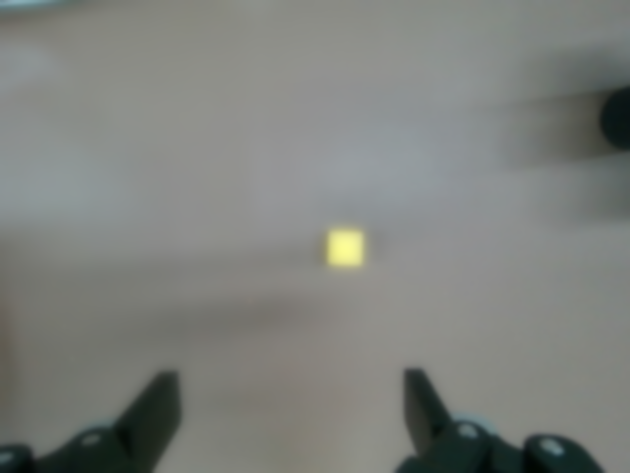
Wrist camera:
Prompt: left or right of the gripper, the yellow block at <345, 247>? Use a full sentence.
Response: In the photo, the yellow block at <345, 247> is found to the right of the gripper.

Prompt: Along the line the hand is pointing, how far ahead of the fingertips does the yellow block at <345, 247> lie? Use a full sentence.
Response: Along the tool axis, the yellow block at <345, 247> sits beyond the tool tip by 38.8 cm.

